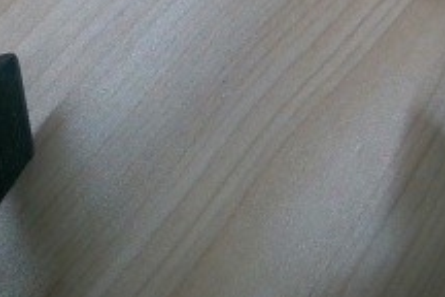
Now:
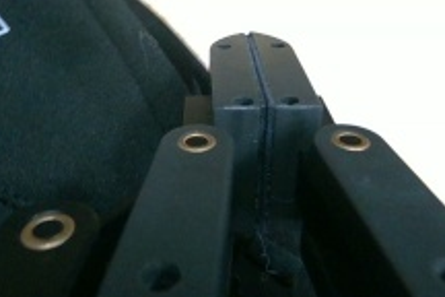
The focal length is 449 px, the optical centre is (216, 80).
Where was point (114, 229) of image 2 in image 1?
on the gripper
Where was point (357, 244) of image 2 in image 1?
on the gripper
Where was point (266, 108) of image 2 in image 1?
moved
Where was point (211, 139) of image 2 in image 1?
moved
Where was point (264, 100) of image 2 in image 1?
moved
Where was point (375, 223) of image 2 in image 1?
on the gripper
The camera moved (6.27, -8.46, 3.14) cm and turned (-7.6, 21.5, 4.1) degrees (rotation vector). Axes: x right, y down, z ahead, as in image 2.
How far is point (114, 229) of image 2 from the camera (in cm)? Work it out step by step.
Same point in image 1: it moves with the camera, so can't triangulate
Depth ≈ 6.4 cm
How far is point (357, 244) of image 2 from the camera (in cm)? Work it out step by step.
Same point in image 1: it moves with the camera, so can't triangulate
Depth ≈ 6.0 cm
